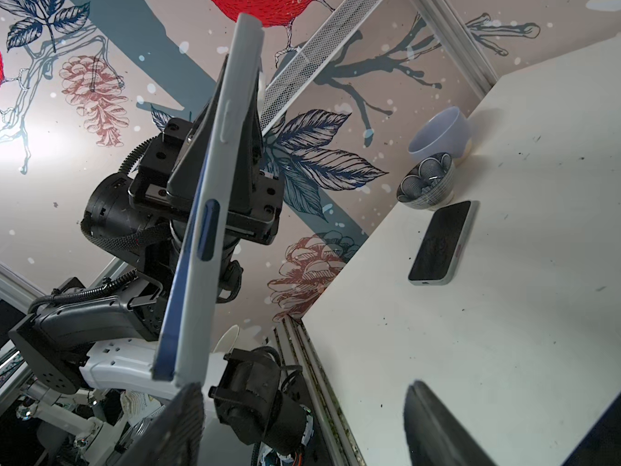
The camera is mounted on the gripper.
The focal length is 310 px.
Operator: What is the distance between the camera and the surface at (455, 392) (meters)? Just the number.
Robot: 0.339
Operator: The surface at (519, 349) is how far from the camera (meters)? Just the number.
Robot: 0.318
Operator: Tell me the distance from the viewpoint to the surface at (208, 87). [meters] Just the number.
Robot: 0.637
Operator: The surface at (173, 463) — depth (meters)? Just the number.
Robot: 0.076
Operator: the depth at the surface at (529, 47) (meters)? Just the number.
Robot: 0.632
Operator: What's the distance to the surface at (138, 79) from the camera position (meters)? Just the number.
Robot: 0.604
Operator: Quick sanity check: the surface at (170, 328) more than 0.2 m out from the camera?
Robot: no
